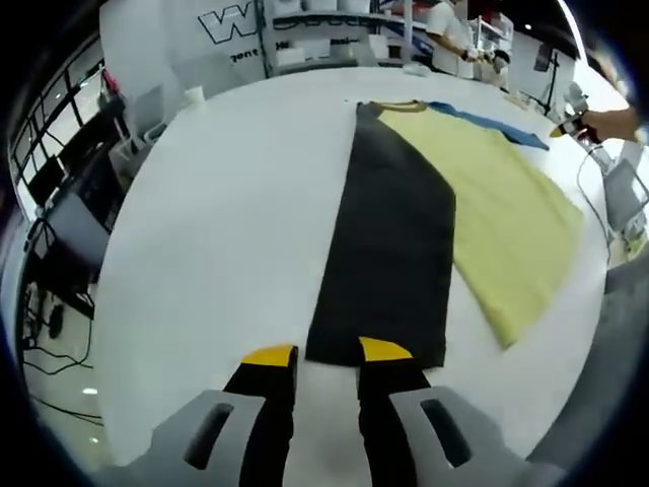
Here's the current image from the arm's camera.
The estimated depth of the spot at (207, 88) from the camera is 0.704m.
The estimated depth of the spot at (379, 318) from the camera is 0.133m.
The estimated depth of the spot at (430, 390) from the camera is 0.059m.
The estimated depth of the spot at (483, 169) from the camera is 0.231m.
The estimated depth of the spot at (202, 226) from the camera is 0.195m.
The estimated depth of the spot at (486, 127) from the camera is 0.322m.
